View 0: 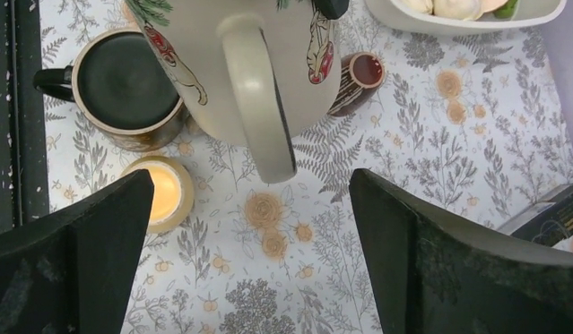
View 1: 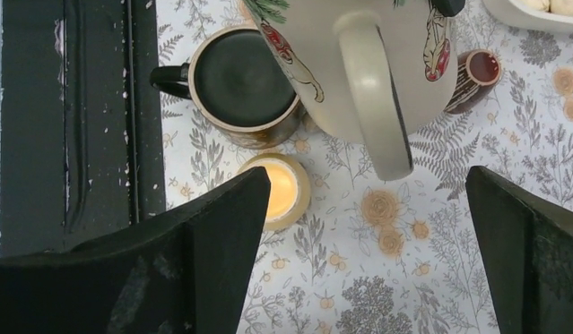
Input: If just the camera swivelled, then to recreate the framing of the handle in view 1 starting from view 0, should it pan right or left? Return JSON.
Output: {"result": "left"}
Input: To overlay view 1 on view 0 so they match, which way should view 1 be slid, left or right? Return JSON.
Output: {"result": "left"}
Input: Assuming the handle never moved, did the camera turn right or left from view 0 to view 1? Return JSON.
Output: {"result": "left"}
